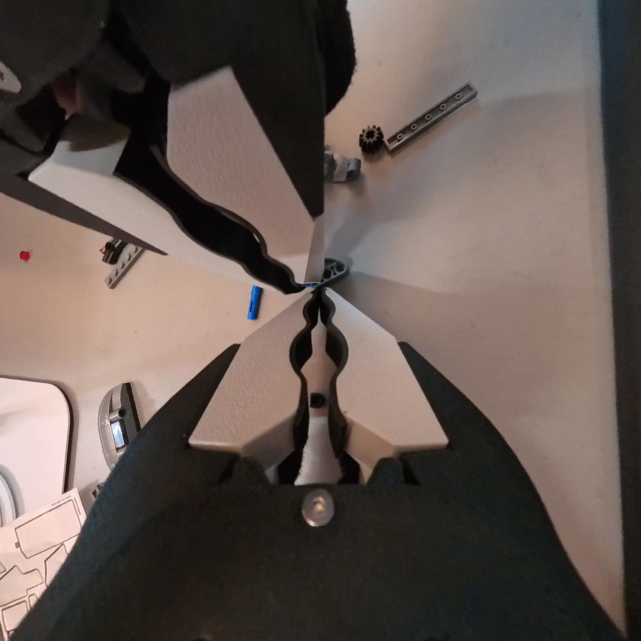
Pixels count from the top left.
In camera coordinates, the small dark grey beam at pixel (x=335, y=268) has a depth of 14.7 centimetres.
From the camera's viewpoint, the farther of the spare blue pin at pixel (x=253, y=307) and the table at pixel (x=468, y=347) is the spare blue pin.
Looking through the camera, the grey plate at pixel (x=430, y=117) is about 14.1 centimetres away.
